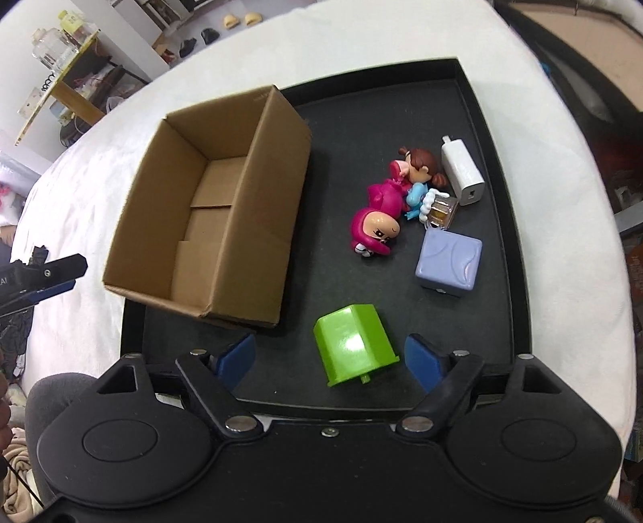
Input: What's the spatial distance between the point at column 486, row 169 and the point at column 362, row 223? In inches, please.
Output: 5.0 inches
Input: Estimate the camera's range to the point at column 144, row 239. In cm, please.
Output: 26.1 centimeters
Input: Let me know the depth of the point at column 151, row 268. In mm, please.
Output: 272 millimeters
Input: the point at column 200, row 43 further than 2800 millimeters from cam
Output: no
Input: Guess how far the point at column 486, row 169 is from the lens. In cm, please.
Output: 23.3 centimeters
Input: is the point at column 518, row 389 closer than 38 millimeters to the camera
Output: no
